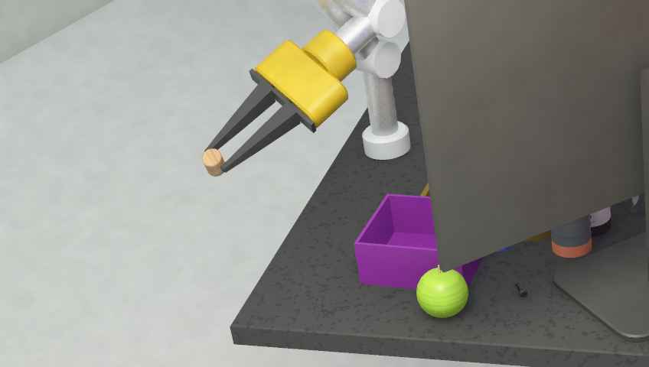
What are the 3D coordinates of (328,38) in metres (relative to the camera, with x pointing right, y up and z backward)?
(0.006, 0.192, -1.673)

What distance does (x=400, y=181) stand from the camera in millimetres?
1781

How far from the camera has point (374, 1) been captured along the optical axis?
1.694 meters

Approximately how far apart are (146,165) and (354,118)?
0.681m

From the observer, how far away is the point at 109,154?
4129 mm

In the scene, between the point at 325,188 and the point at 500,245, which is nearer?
the point at 500,245

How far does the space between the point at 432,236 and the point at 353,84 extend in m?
2.707

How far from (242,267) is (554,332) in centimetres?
203.2

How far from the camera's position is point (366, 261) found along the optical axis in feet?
5.091

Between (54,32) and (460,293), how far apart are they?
402.3cm

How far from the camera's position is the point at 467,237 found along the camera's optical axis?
4.349 ft

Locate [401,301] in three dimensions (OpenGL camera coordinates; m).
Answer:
(0.093, -0.142, -1.524)

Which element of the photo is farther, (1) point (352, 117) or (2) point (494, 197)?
(1) point (352, 117)

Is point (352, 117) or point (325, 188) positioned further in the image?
point (352, 117)

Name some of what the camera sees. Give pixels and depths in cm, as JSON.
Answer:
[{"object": "cylinder", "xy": [213, 162], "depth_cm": 163.7}]

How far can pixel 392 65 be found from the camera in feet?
5.850

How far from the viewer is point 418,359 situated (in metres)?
2.929

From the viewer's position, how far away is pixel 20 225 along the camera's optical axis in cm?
380.2
